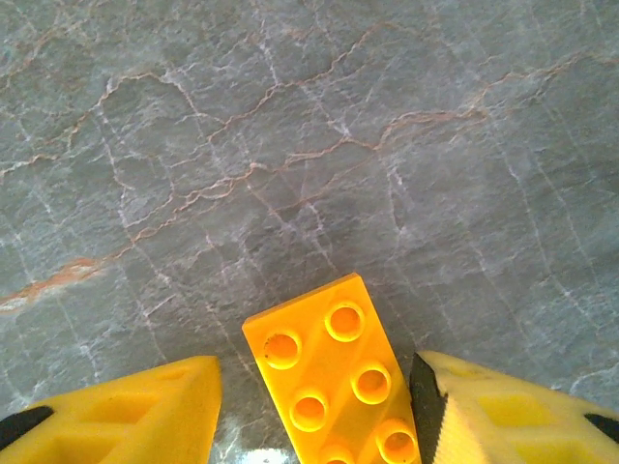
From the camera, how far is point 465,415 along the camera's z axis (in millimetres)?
62

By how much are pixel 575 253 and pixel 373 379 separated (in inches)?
2.57

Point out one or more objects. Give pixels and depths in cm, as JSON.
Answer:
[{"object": "yellow studded lego", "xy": [334, 372], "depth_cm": 9.0}]

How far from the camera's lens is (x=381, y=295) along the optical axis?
102 mm

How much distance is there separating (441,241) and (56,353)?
107 millimetres

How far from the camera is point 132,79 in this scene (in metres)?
0.101

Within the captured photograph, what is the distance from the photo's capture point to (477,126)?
0.336 ft

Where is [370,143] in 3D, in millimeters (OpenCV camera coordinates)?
(18, -24, 102)

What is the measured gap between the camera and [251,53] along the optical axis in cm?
10.2

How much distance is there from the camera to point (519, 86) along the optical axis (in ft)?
0.336

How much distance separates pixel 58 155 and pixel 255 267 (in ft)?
0.200

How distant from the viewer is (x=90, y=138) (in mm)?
101

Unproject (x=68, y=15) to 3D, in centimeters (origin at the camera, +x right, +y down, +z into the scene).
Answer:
(-6.3, -5.8, 10.1)

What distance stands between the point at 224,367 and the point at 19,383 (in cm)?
5.5

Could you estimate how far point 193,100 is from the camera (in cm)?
10.1
